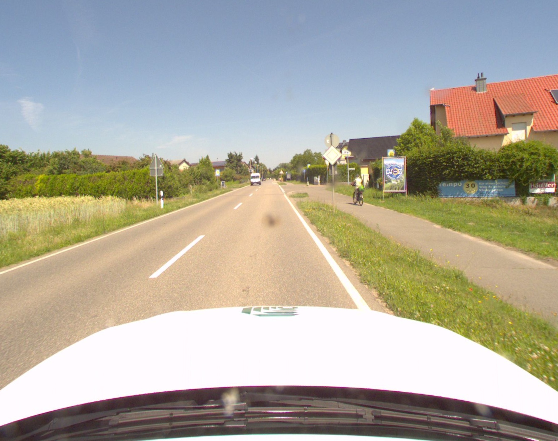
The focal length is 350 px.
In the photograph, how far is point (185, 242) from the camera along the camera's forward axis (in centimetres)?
839

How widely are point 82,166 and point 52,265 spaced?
3479cm

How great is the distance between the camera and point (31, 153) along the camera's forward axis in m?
40.3

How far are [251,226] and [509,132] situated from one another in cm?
2542

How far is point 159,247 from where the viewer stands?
25.9 ft

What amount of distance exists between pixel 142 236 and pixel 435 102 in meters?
31.5

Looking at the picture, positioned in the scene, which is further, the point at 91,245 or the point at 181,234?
the point at 181,234

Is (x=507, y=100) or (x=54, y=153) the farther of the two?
(x=54, y=153)

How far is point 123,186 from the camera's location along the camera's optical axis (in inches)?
1214

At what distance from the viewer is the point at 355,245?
7291 millimetres

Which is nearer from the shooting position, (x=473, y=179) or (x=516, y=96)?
(x=473, y=179)

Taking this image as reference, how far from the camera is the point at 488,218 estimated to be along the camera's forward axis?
43.2 ft

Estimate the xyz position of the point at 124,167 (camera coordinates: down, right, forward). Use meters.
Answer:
(-5.27, -15.68, 33.71)

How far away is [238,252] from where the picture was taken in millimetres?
7130

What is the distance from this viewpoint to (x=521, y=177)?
63.0ft

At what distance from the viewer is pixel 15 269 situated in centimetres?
651

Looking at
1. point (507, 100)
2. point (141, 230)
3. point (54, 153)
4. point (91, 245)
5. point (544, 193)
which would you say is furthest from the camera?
point (54, 153)

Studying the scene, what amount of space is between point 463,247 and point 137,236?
8.84 m

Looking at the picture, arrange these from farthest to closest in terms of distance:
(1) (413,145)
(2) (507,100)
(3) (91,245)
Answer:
1. (2) (507,100)
2. (1) (413,145)
3. (3) (91,245)

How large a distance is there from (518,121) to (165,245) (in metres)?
29.7

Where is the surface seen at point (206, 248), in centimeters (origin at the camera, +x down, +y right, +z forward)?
(57, -162, 762)

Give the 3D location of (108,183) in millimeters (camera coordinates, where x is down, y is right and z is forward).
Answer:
(-3388, -15820, 30984)

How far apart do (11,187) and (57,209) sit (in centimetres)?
3386
